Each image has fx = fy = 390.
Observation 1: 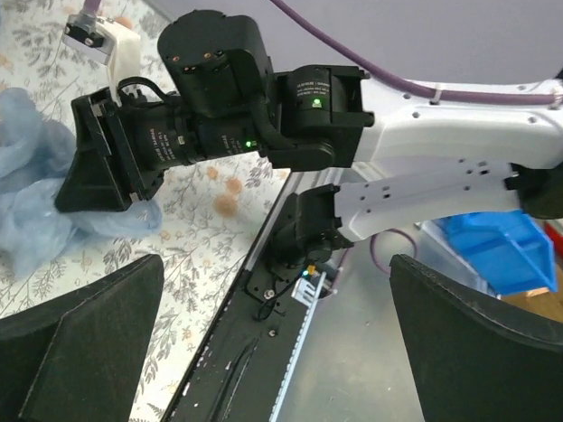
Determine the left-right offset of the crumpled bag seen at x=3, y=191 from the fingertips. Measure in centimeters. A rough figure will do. The side-to-side move that centers the gripper on the crumpled bag seen at x=3, y=191 is 27 centimetres left.
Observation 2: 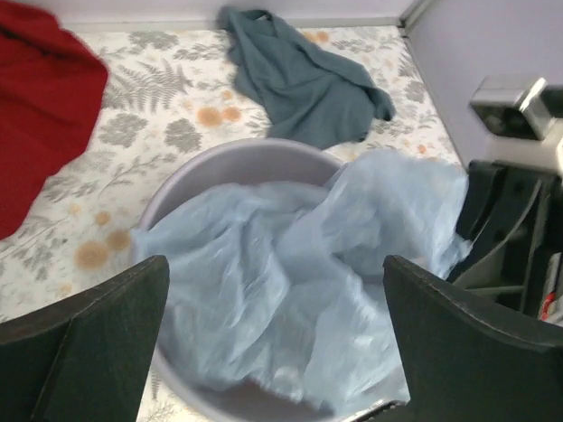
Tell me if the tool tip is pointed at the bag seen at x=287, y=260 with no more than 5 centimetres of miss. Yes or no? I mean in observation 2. no
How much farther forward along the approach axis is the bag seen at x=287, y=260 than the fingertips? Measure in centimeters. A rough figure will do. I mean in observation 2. Counting only the direction the gripper points, the bag seen at x=287, y=260 is ahead of the jaw tips by 7 centimetres.
